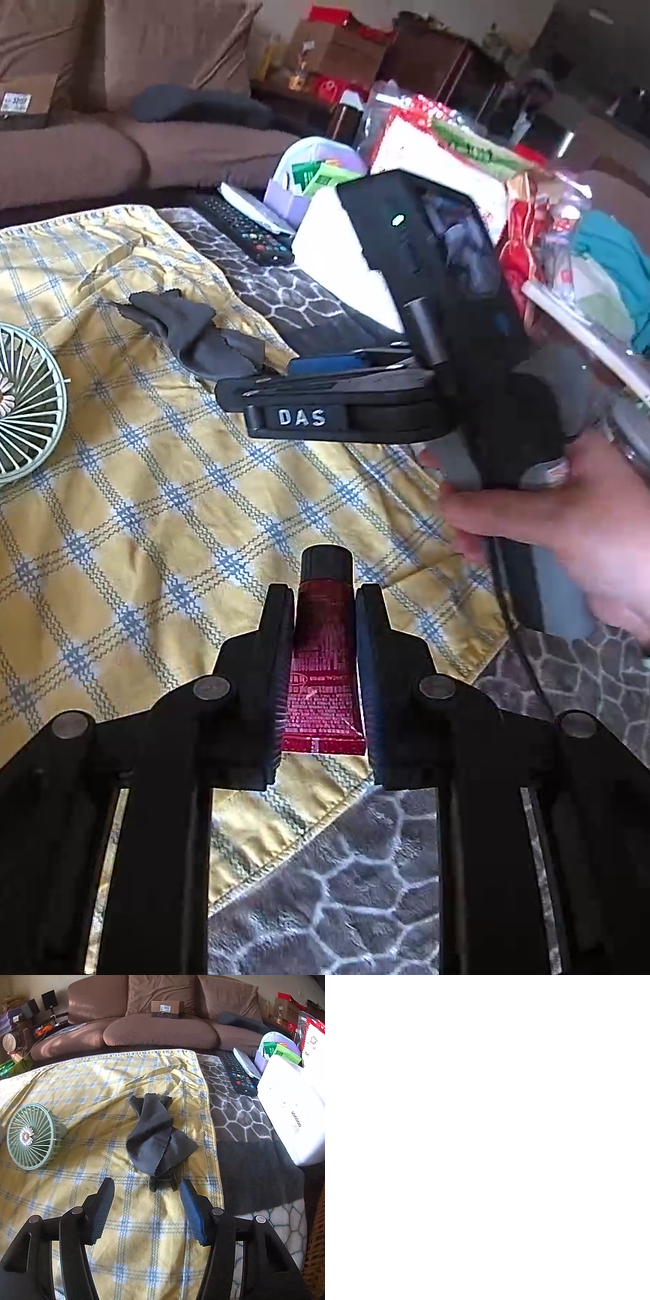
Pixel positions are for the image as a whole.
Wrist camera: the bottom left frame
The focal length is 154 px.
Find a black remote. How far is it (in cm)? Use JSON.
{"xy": [238, 1075], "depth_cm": 24.1}
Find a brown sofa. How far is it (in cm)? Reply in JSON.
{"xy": [163, 1025], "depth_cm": 63.8}
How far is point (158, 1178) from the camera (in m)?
0.14
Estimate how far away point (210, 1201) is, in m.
0.13
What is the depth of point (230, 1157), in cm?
16.1
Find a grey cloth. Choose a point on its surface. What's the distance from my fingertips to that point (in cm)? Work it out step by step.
Where the fingertips would meet: at (148, 1183), depth ≈ 12.9 cm
Grey cloth: at (156, 1135), depth ≈ 16.9 cm
Ahead = object depth − fingertip depth = 16.9 − 12.9 = 4.0 cm
Right of the fingertips ≈ 0.9 cm
Down from the fingertips ≈ -4.3 cm
Distance = √(ahead² + right² + down²) = √(4.0² + 0.9² + (-4.3)²) = 5.9 cm
